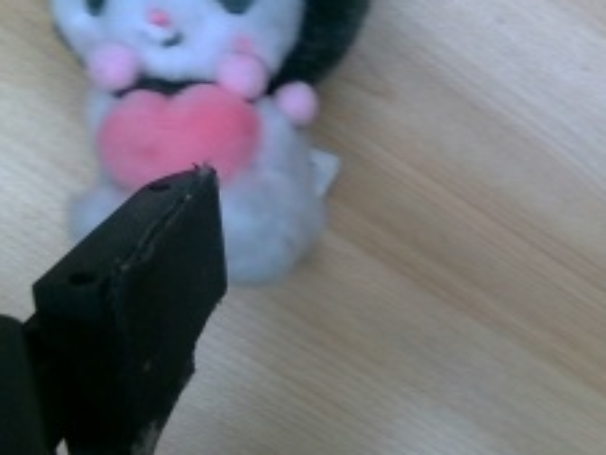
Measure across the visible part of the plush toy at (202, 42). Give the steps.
Actual span ≈ 6.1 cm
Opposite edges: (49, 7), (328, 72)
Apparent span = √((328 − 49)² + (72 − 7)²) = 286 px
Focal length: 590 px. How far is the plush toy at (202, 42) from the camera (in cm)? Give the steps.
Distance = focal length × actual span ÷ apparent span = 590 × 6.1 ÷ 286 = 12.6 cm
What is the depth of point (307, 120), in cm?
13.4
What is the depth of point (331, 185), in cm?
16.8
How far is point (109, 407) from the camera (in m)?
0.066
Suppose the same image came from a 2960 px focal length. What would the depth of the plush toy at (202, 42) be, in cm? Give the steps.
Distance = focal length × actual span ÷ apparent span = 2960 × 6.1 ÷ 286 = 63.1 cm
